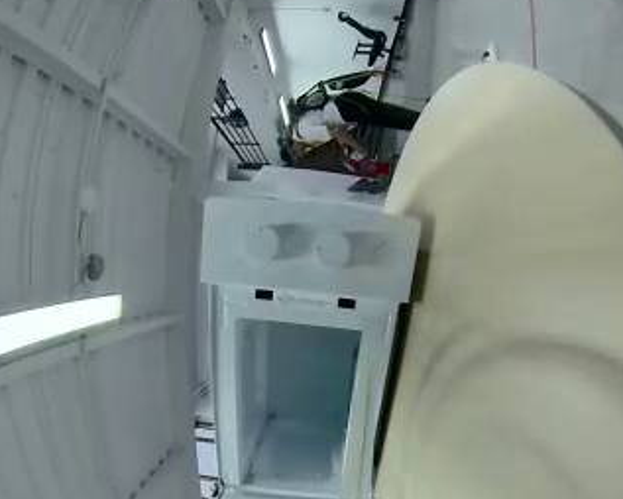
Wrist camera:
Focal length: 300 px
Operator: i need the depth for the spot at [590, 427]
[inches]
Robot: 2.8 in
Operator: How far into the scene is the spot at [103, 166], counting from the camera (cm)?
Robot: 245.2 cm
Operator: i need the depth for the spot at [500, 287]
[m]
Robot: 0.172 m
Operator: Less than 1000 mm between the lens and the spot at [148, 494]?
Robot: no
